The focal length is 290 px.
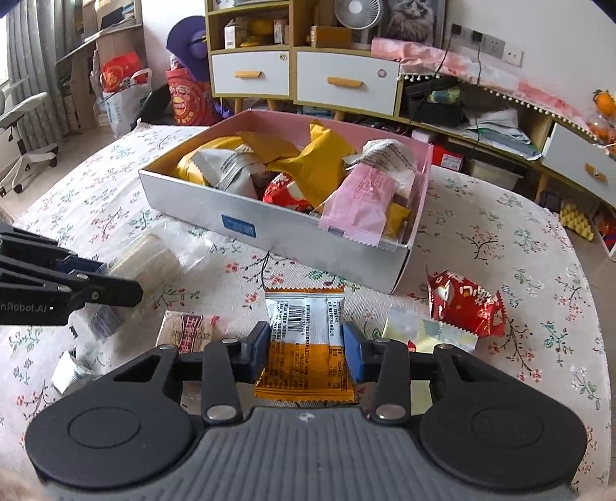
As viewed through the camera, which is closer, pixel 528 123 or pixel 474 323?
pixel 474 323

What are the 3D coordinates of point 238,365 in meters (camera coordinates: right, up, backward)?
(-0.023, -0.035, -0.091)

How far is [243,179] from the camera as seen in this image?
0.225 m

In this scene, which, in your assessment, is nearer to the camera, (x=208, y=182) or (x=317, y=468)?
(x=317, y=468)

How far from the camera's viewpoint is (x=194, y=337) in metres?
0.147

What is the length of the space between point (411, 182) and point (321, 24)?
98.1 centimetres

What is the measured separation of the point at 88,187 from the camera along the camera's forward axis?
0.322m

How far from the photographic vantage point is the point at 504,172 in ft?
2.712

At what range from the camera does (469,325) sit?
0.158m

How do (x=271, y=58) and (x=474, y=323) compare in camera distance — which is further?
(x=271, y=58)

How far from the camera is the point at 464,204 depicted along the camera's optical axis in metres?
0.283

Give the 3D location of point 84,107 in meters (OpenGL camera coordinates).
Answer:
(-1.701, 1.191, -1.462)

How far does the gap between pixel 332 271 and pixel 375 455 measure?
166 mm

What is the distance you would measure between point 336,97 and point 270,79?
10.55 inches

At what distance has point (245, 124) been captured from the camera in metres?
0.356

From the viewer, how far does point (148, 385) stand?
0.200 feet

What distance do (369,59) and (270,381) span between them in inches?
38.53

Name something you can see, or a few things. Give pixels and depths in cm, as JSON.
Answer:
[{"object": "small silver packet", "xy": [71, 370], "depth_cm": 12.4}, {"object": "red packet", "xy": [466, 308], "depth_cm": 15.9}, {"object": "pale yellow packet", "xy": [424, 332], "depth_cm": 16.2}, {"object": "brown-labelled biscuit packet", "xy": [193, 328], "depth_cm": 15.1}]
